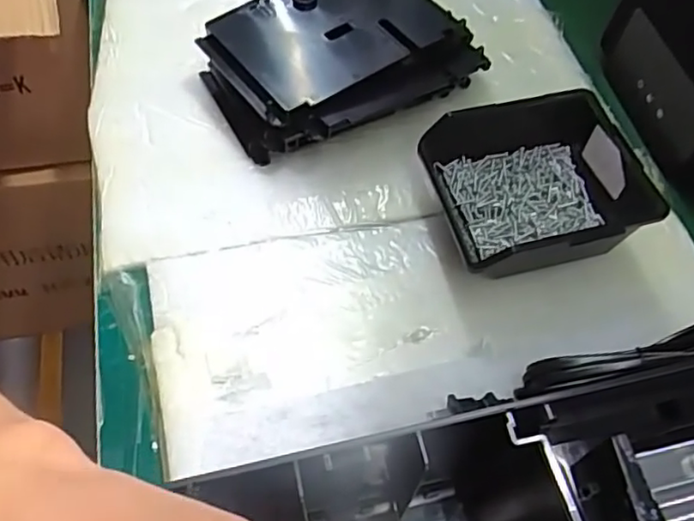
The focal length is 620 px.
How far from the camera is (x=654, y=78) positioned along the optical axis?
0.512m

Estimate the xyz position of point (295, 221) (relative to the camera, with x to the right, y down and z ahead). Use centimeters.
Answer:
(-3.8, -2.9, 45.7)

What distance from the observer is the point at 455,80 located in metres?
0.503

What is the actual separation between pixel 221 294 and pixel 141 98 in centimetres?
20.6

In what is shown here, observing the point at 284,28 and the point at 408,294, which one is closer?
the point at 408,294

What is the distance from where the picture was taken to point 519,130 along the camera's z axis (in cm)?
45.8

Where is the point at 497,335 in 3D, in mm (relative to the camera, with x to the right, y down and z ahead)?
(100, 50, 410)

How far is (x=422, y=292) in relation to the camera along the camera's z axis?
0.429 metres

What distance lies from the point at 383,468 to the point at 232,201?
0.743 feet

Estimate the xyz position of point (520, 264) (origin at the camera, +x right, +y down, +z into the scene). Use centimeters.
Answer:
(12.3, 0.3, 43.5)

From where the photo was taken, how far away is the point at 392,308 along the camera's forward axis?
42.2cm

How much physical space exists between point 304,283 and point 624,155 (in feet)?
0.774

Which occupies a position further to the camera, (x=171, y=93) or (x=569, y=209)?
(x=171, y=93)

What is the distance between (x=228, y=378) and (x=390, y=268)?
13.4 centimetres

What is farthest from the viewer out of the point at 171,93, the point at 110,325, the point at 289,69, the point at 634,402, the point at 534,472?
the point at 171,93

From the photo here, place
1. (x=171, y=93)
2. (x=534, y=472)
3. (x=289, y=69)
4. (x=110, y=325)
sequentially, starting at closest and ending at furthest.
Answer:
1. (x=534, y=472)
2. (x=110, y=325)
3. (x=289, y=69)
4. (x=171, y=93)

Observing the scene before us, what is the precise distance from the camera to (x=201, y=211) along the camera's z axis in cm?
45.9

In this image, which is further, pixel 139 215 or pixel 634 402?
pixel 139 215

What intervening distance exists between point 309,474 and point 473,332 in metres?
0.148

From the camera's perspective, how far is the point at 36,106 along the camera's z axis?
77.0 cm

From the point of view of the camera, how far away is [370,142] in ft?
1.638

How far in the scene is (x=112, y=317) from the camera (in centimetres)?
42.1

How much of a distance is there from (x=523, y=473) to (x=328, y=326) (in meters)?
0.151
